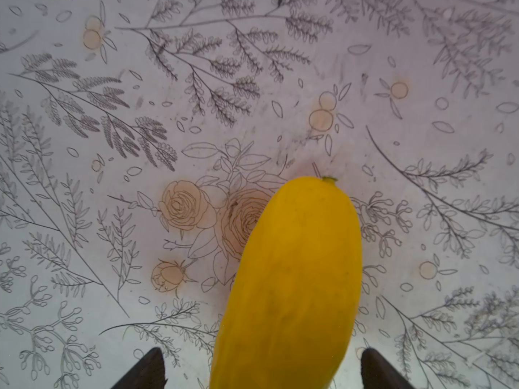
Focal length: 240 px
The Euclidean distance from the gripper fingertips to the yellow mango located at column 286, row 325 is 1.9 cm.
